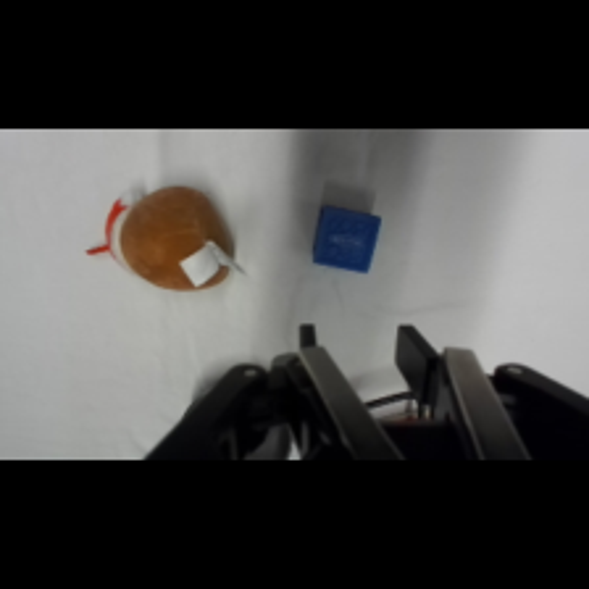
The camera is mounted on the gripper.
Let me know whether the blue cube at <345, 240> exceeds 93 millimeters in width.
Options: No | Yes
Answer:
No
